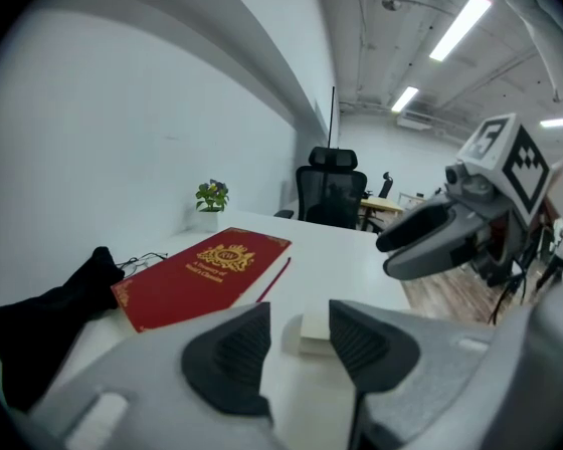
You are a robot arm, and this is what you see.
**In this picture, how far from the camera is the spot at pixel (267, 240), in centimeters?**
30.5 centimeters

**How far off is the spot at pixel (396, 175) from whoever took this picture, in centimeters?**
330.2 centimeters

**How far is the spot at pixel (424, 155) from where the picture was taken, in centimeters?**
289.7 centimeters

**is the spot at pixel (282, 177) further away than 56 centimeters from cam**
yes

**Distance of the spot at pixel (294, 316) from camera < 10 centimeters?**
no

